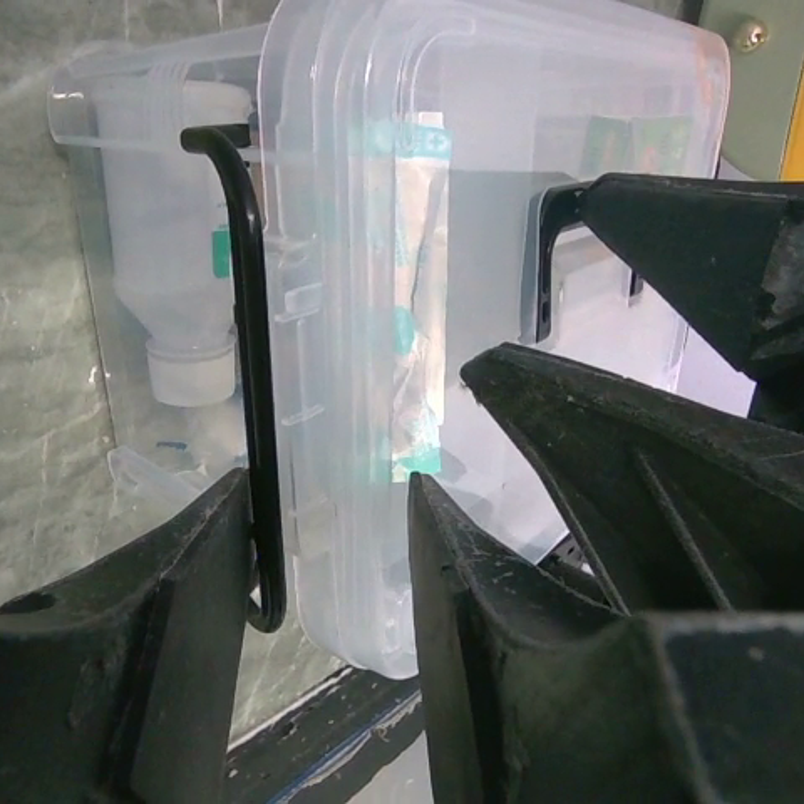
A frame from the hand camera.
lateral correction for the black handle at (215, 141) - left
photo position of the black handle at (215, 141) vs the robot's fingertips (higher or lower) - higher
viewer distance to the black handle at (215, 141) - 11.6 centimeters
